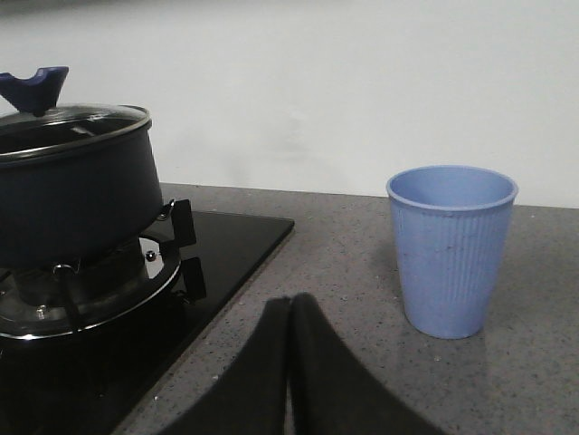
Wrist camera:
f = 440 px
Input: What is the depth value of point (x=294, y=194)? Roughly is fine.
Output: Somewhere near 61 cm.
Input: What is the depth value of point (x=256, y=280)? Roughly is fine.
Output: Somewhere near 42 cm.
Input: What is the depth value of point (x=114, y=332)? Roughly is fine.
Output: Somewhere near 35 cm.
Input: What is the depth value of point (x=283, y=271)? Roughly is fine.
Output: Somewhere near 43 cm.
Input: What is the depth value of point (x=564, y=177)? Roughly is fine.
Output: Somewhere near 49 cm.
